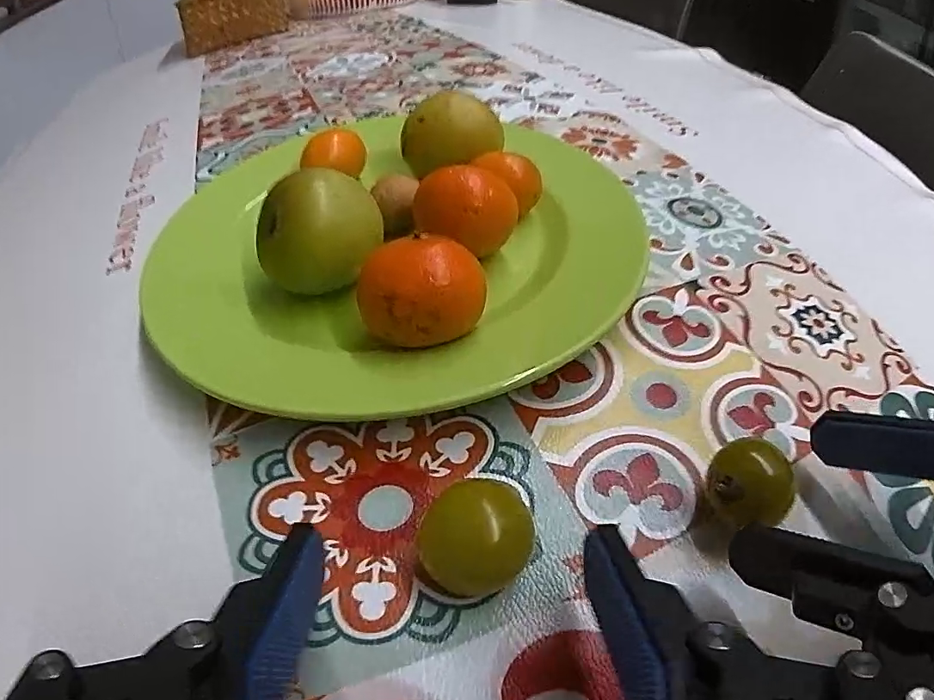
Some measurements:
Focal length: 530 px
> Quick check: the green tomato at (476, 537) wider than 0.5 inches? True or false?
true
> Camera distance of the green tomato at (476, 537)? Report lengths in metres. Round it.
It's roughly 0.12 metres from the lens.
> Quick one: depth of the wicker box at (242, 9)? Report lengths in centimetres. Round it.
I'd say 55 centimetres.
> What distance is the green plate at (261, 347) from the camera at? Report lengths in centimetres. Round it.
17 centimetres or so.
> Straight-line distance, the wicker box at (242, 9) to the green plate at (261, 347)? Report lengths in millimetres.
~692 millimetres
